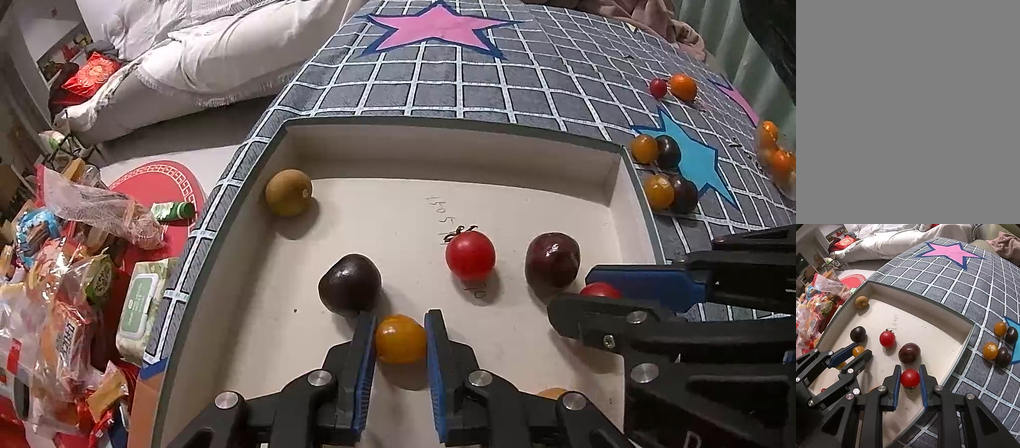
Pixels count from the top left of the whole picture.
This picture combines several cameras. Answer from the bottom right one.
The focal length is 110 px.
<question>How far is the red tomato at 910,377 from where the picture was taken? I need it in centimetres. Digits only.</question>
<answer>10.0</answer>
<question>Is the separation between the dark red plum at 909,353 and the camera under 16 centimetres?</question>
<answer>yes</answer>
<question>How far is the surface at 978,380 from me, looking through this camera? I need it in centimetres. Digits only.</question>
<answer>10.9</answer>
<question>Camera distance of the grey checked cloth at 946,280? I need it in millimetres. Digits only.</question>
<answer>188</answer>
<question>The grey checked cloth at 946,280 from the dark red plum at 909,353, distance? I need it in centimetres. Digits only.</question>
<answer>17.0</answer>
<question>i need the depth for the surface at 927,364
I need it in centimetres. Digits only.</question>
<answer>13.2</answer>
